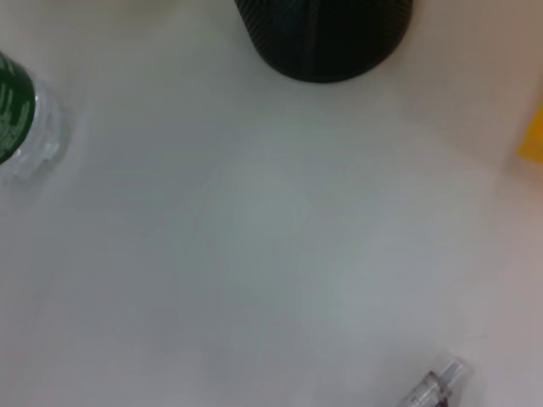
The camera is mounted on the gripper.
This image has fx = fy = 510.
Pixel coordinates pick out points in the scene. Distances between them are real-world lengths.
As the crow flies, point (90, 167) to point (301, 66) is 12 centimetres.
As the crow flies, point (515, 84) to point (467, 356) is 12 centimetres.
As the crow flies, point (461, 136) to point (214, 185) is 11 centimetres.
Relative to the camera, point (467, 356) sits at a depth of 21 centimetres.
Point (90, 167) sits 26 centimetres from the camera.
